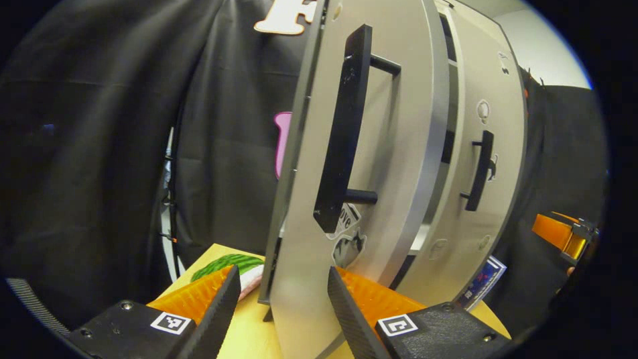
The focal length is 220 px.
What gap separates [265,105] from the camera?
0.69 m

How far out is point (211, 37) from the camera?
22.75 inches

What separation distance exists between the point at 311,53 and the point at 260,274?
63.8cm

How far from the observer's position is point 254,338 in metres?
0.37

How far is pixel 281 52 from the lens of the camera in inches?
25.41

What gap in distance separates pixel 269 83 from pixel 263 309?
0.82 meters

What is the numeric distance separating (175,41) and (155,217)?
693mm

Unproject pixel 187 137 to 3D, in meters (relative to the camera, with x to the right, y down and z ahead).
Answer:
(-0.454, -0.167, 0.636)

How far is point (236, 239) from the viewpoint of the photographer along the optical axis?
78.8 centimetres

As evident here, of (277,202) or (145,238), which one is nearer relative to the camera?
(277,202)

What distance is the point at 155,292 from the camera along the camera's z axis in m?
0.58

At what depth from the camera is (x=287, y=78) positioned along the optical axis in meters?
0.67

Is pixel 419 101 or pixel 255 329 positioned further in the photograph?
pixel 255 329

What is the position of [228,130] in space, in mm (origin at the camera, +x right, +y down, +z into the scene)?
(-313, -197, 686)

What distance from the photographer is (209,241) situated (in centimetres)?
77.0

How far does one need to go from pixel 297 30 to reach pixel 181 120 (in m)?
0.57

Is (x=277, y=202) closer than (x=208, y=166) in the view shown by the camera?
Yes

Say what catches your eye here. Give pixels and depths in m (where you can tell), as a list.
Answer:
- green-patterned mat [246, 262]: 0.553 m
- small printed box [484, 280]
